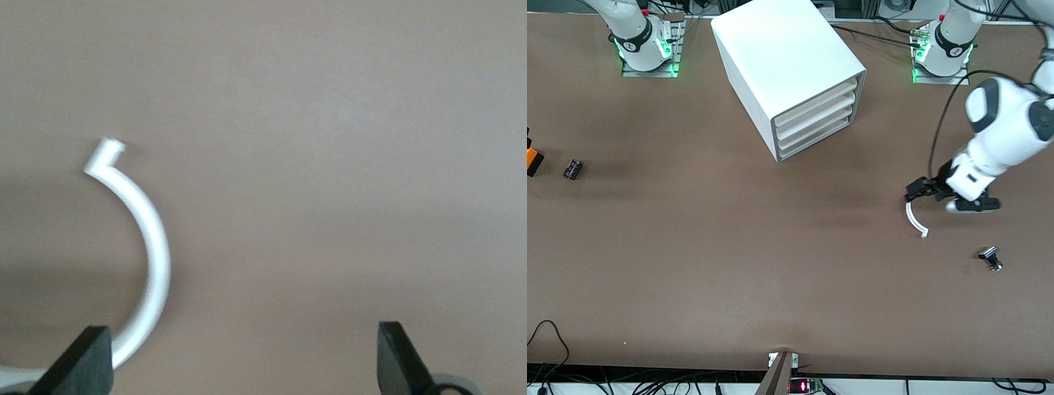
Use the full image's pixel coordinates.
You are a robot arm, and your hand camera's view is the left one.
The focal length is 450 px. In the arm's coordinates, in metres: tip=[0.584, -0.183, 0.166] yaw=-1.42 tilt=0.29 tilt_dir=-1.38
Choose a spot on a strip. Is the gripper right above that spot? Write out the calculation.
Strip: at (154, 263)
Spot straight below the gripper: (193, 233)
Error right in the picture ≈ -0.028 m
Error up in the picture ≈ -0.016 m
Picture right, in the arm's axes = (cos(yaw), sin(yaw)) = (cos(-1.42), sin(-1.42)) = (0.150, -0.989)
Picture up, in the arm's axes = (-sin(yaw), cos(yaw)) = (0.989, 0.150)
Move = error right * picture right + error up * picture up = -0.028 * (0.150, -0.989) + (-0.016) * (0.989, 0.150) = (-0.020, 0.025) m
New position = tip + move = (0.584, -0.183) + (-0.020, 0.025) = (0.564, -0.158) m
Distance to move = sqrt((-0.020)^2 + 0.025^2) = 0.032 m
Lined up (within 0.02 m)? 0.032 >= 0.02, so no
